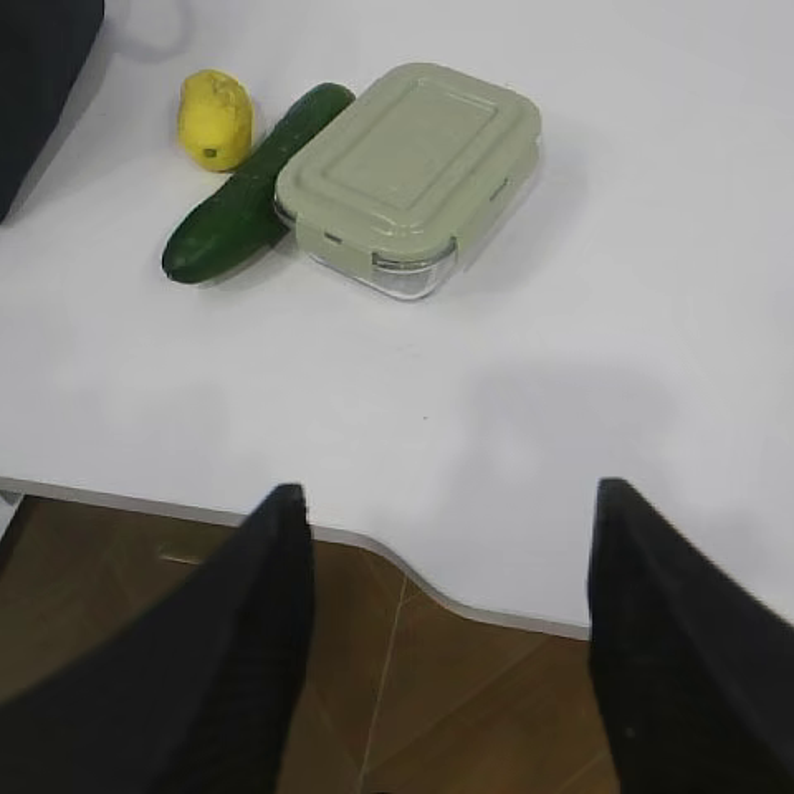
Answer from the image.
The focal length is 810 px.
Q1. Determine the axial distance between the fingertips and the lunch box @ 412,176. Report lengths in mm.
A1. 314 mm

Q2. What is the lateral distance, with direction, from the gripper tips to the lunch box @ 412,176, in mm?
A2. left: 11 mm

